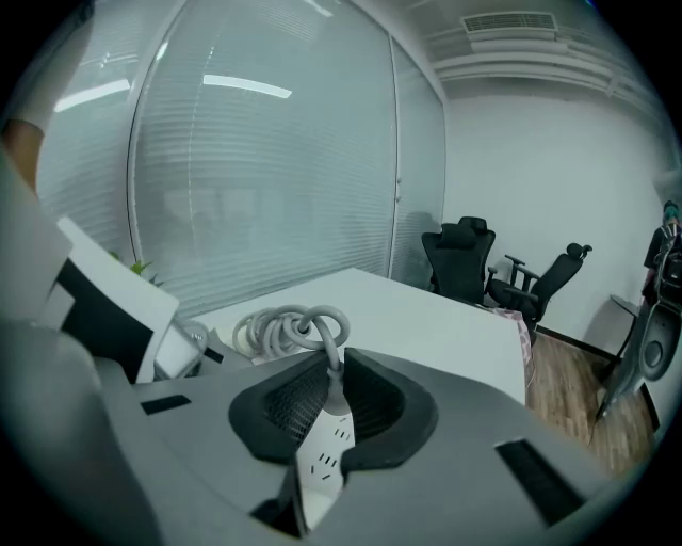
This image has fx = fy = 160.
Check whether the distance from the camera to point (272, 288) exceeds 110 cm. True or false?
false
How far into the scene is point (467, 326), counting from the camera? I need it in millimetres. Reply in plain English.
Along the camera's viewing axis, point (467, 326) is 299 mm out.
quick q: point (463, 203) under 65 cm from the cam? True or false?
false
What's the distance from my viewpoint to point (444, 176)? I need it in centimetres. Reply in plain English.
Relative to the camera, point (444, 176) sits at a depth of 145 cm.
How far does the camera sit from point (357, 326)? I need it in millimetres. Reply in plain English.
Point (357, 326) has a depth from the camera of 322 mm.
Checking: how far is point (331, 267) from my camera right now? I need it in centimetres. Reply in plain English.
Point (331, 267) is at a depth of 66 cm.
